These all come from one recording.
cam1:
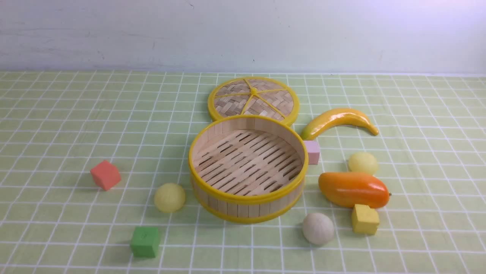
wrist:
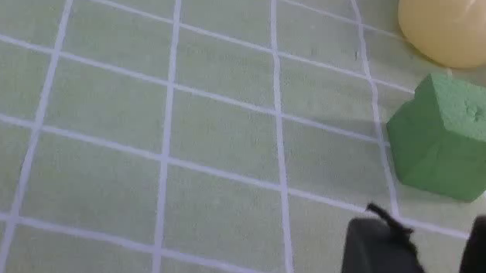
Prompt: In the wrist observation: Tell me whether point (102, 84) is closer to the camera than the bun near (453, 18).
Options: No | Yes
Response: Yes

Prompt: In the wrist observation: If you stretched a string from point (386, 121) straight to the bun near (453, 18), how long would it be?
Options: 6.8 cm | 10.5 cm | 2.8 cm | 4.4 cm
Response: 6.8 cm

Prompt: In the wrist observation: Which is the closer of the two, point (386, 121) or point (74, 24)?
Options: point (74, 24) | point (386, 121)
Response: point (74, 24)

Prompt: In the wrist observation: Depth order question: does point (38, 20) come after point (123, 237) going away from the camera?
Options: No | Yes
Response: Yes

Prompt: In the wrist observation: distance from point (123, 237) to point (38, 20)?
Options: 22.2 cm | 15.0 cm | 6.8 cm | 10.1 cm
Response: 10.1 cm

